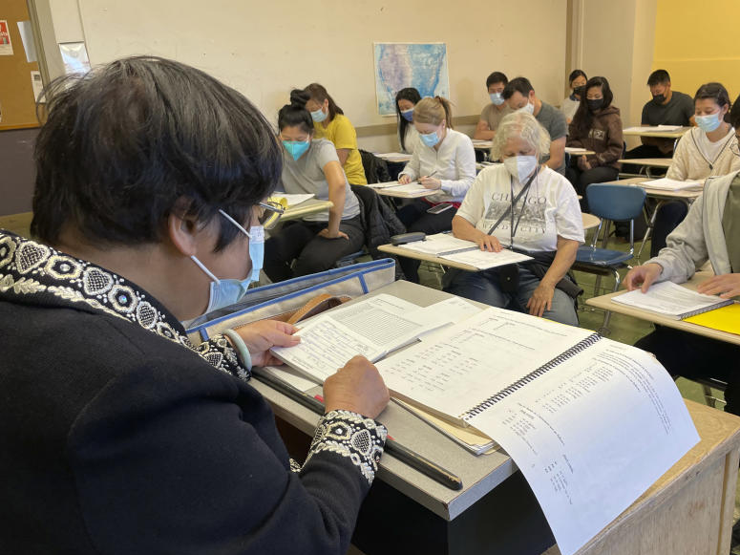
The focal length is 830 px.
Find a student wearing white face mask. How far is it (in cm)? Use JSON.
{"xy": [521, 227], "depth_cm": 282.8}
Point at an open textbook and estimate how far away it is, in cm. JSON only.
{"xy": [554, 411], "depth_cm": 117.6}
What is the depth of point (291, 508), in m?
1.02
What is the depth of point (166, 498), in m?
0.97
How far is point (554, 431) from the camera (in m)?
1.16
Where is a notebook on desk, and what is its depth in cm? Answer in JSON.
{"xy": [464, 251], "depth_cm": 265.2}
